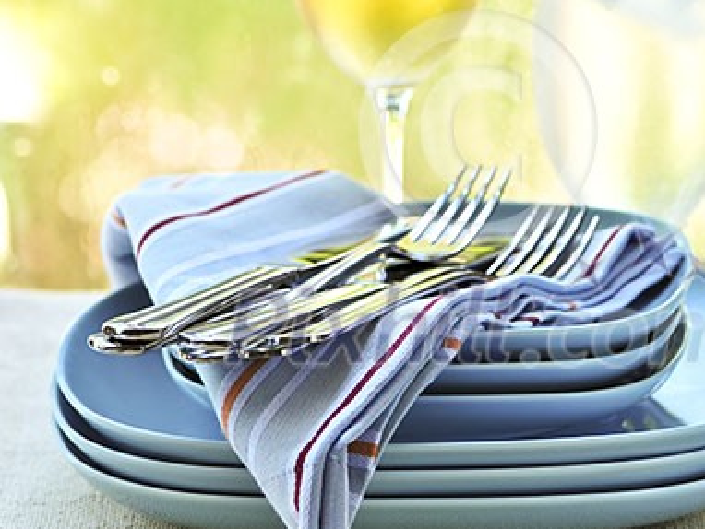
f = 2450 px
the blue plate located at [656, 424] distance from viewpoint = 875 millimeters.
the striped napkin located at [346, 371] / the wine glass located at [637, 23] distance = 303 millimeters.
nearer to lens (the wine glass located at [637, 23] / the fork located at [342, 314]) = The fork.
